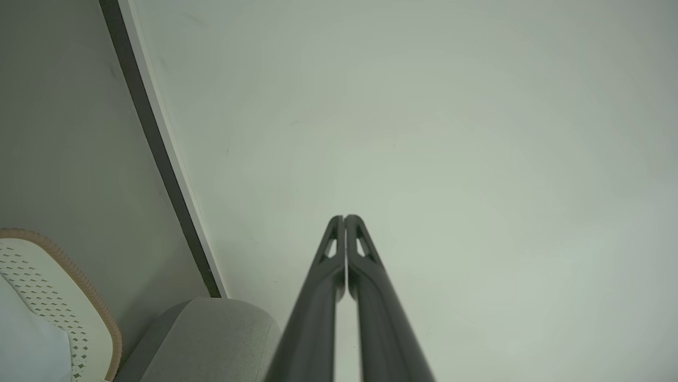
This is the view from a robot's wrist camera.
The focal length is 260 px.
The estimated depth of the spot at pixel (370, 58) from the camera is 52.3 centimetres.
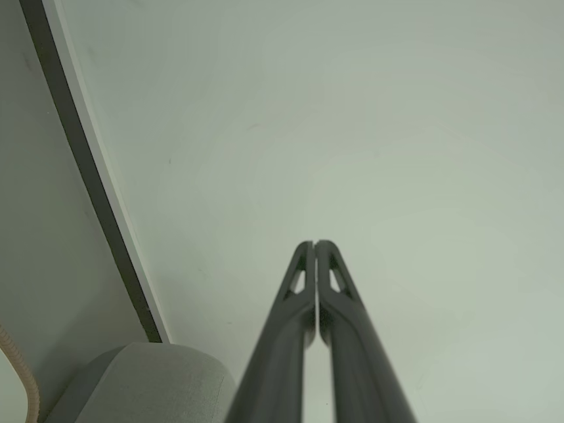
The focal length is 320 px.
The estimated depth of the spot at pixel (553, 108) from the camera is 52.8 centimetres.
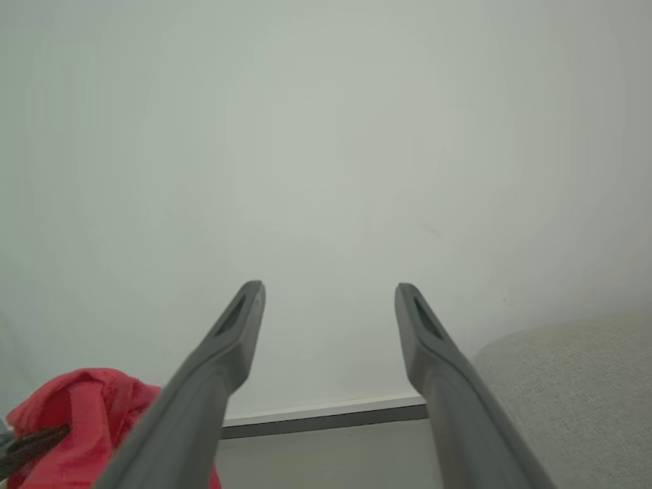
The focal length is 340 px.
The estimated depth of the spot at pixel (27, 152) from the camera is 65.3 centimetres.
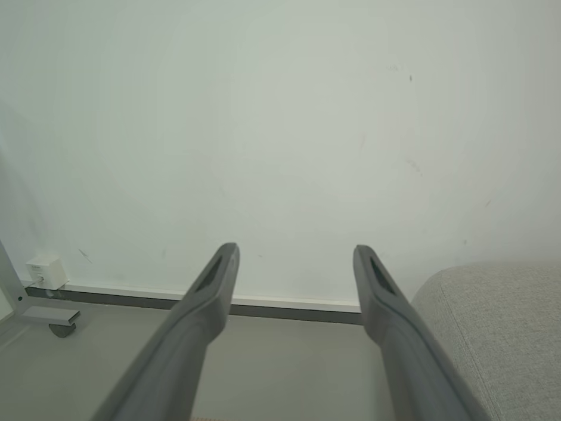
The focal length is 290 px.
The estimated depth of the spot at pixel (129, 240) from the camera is 81.8 centimetres.
